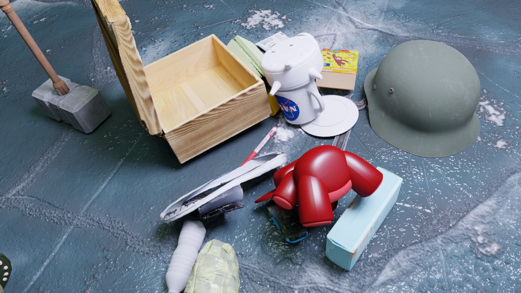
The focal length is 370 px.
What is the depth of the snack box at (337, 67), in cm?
89.9
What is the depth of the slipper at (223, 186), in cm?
70.1
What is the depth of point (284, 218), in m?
0.66
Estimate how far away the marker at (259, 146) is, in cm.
80.6
